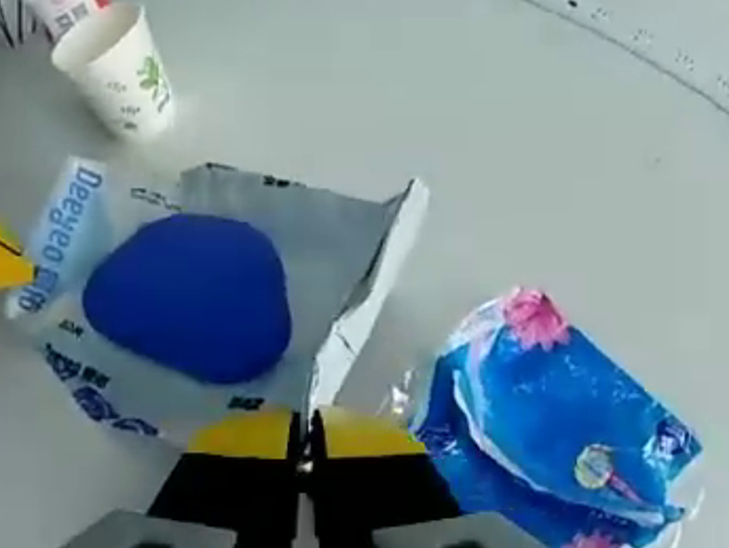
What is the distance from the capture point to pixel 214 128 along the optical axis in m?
0.267

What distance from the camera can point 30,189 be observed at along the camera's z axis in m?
0.258

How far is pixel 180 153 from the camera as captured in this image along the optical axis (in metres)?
0.259

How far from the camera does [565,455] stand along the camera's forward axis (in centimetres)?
15.6

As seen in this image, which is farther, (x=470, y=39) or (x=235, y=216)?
(x=470, y=39)

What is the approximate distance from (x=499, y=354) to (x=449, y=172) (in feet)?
0.343

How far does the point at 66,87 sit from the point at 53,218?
0.210 meters

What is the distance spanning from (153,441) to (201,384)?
0.041m

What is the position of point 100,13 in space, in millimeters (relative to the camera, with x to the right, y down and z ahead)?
(-173, -171, 222)

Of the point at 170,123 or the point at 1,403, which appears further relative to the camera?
the point at 170,123

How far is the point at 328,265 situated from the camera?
0.197 meters

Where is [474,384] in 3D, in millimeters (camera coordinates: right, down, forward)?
(42, 42, 163)

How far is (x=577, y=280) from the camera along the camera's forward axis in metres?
0.205

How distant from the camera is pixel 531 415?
0.170 metres

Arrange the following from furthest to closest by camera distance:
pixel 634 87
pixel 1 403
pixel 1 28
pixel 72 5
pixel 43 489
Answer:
pixel 1 28 → pixel 634 87 → pixel 72 5 → pixel 1 403 → pixel 43 489

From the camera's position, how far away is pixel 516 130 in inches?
9.79

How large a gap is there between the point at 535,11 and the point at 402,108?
0.172m
